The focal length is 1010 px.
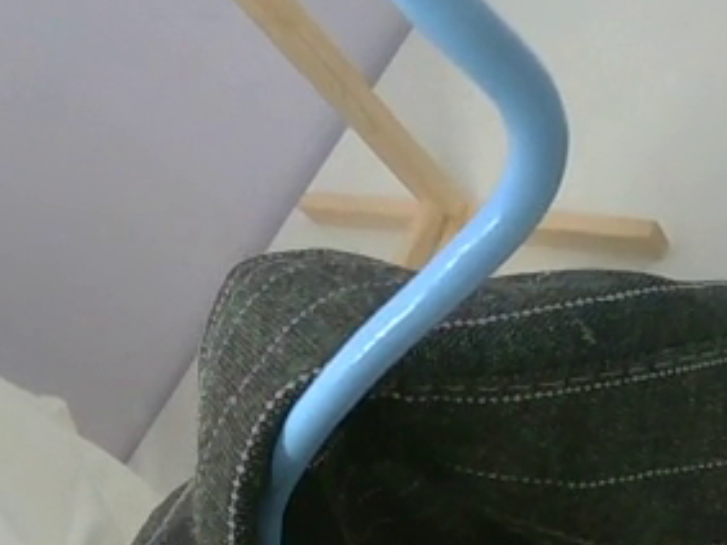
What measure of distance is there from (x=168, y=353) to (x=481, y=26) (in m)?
0.701

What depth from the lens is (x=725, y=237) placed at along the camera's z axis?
0.560 metres

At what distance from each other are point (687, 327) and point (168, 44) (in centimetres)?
60.5

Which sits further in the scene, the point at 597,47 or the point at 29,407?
the point at 597,47

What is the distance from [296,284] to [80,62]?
573mm

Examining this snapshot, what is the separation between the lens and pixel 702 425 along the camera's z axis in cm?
11.8

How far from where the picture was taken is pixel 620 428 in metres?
0.113

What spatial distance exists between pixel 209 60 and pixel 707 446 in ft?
2.042

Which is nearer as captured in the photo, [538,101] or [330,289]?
[538,101]

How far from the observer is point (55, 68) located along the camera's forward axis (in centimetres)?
62.9

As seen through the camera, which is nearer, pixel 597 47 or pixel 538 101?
pixel 538 101

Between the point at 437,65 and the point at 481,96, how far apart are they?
0.190ft

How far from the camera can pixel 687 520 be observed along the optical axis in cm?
11.8

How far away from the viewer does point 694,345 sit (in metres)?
0.117

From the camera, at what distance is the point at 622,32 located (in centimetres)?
68.2

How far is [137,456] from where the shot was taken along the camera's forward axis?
2.398ft

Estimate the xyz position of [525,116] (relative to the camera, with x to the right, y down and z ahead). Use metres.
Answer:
(0.011, -0.010, 0.068)

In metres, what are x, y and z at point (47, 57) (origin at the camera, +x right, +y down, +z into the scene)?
(-0.195, -0.131, 0.624)

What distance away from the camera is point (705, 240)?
0.566 meters

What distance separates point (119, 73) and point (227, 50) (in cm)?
8.4

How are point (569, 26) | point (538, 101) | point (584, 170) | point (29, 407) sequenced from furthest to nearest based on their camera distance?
point (569, 26) > point (584, 170) > point (29, 407) > point (538, 101)

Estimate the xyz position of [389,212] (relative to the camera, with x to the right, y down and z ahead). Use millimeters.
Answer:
(17, -40, 694)

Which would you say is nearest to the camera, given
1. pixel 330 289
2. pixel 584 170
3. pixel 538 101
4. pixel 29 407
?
pixel 538 101
